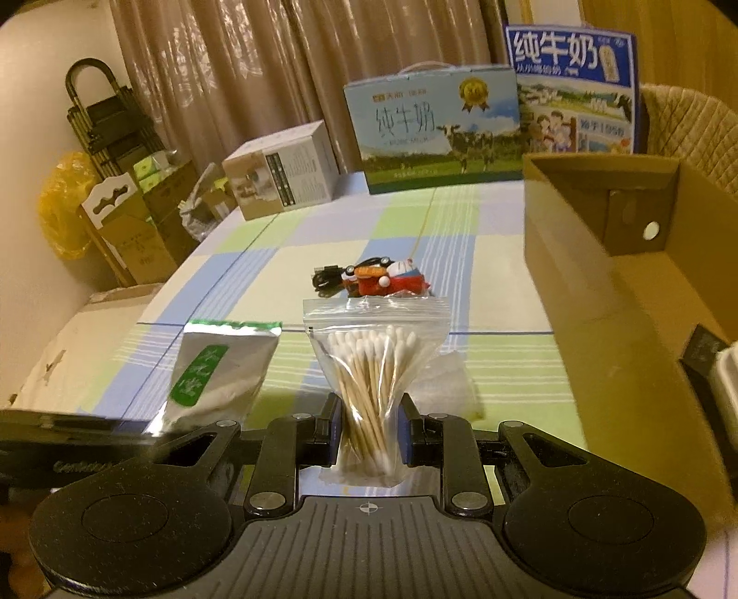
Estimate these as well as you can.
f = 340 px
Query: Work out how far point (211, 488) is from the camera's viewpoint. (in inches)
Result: 2.3 inches.
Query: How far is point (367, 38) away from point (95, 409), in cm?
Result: 148.1 centimetres.
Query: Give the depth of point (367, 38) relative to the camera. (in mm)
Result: 1051 millimetres.
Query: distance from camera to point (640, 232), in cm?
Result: 30.2 centimetres.
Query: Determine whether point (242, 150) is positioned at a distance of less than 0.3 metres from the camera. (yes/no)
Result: No.
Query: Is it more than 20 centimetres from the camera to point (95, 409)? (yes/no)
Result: Yes.
